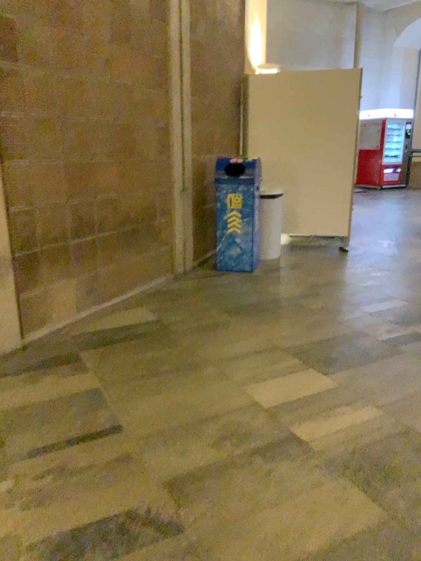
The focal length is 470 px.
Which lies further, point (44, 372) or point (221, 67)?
point (221, 67)

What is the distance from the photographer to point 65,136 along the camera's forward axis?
9.45 feet

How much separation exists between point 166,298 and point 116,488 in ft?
7.00

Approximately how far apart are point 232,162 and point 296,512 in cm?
339

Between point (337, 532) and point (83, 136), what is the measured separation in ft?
8.54

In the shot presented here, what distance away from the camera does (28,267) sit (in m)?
2.74

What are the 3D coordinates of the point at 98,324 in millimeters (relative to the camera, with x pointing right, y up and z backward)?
(-750, -338, -3168)

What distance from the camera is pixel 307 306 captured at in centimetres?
344

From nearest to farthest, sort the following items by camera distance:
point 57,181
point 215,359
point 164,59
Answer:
point 215,359 < point 57,181 < point 164,59

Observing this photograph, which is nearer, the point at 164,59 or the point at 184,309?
the point at 184,309

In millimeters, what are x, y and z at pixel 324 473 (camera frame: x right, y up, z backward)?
(415, -719, -1694)

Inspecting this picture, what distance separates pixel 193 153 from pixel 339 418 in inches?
118

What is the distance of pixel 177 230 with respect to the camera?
165 inches

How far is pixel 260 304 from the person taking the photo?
3.50 metres

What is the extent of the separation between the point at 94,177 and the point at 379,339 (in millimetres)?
2117

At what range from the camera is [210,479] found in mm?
1665

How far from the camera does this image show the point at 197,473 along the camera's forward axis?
1.70 m

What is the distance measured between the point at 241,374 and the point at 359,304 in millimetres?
1437

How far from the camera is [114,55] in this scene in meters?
3.18

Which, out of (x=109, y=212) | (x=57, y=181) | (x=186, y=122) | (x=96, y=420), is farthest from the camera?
(x=186, y=122)

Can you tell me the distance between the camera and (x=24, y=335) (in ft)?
9.09

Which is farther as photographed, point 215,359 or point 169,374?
point 215,359

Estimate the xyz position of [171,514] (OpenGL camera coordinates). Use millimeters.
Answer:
(-125, -780, -1519)
